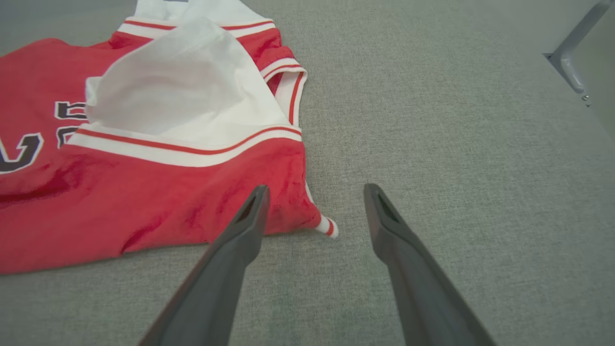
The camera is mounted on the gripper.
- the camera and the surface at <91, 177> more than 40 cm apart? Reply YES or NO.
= NO.
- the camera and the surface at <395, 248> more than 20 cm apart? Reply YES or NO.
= NO.
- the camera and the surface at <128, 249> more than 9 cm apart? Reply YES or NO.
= YES.
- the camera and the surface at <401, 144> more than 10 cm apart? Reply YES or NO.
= YES.
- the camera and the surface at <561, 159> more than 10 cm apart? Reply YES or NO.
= YES.
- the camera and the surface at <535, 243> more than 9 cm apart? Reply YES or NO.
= YES.
